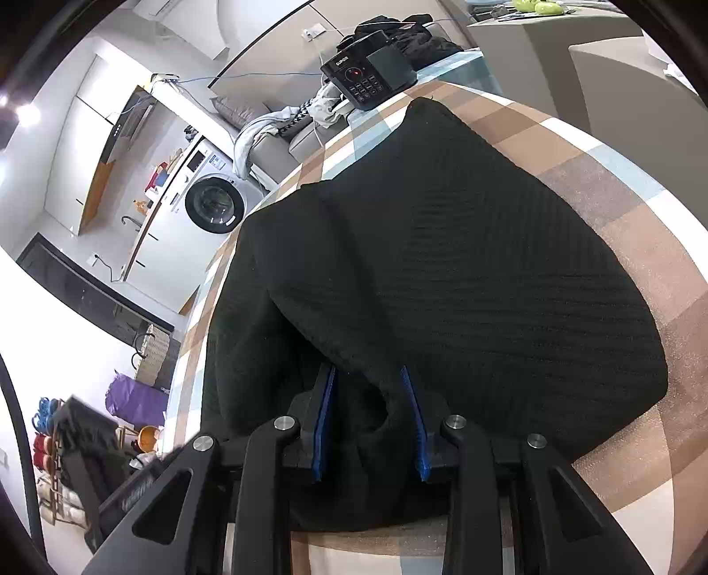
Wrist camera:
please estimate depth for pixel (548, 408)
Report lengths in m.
It's roughly 0.085 m from the lens.

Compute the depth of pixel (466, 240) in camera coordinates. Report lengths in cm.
I'd say 14.2 cm.

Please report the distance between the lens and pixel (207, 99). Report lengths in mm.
Depth: 1228 mm.

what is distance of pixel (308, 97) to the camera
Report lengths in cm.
Its depth is about 161.1 cm.

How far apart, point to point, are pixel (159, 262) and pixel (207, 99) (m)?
Looks like 1.529 m.

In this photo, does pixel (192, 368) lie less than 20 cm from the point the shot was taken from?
Nope.

